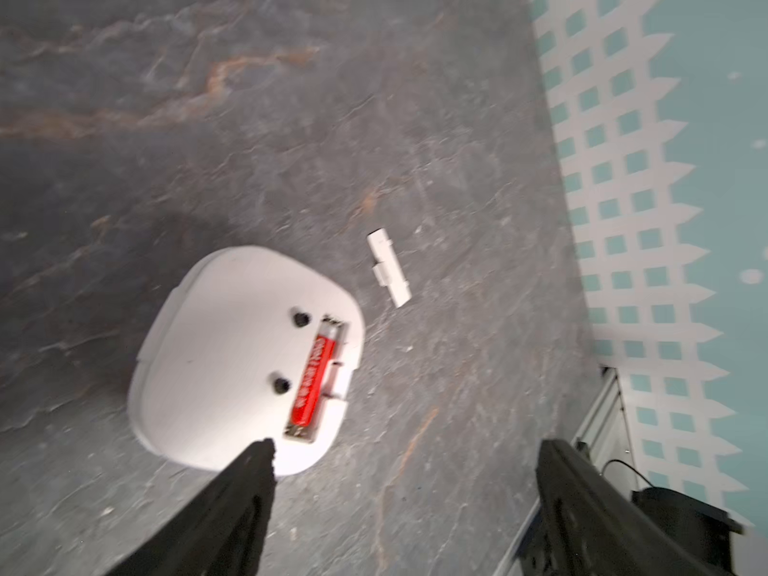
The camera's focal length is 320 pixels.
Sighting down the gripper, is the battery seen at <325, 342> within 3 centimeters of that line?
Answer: No
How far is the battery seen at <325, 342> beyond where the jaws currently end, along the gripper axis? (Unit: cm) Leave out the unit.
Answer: 7.3
